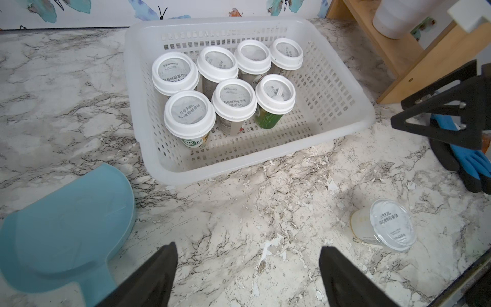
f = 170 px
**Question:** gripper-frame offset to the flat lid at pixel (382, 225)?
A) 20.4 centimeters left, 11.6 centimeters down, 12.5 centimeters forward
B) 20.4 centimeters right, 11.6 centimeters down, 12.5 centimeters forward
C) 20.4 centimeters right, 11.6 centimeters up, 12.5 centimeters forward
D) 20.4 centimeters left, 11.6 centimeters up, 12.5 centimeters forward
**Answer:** B

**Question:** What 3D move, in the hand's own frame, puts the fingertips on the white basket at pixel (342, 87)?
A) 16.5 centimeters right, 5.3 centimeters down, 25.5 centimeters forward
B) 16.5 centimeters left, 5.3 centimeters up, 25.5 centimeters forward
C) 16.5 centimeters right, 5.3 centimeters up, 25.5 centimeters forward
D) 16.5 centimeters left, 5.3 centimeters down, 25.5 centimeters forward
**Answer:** C

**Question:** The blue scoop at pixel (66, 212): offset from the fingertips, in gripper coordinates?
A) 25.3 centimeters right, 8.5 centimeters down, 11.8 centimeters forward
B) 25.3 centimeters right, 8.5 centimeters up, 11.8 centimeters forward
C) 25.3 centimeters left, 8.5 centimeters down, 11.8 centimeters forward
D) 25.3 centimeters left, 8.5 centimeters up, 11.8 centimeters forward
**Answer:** C

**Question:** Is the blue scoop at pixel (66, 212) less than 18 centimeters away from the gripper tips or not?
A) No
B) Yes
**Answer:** A

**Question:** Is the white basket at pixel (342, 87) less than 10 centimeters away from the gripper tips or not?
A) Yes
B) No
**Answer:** B

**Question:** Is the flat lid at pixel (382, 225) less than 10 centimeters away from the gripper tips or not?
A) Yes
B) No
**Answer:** B

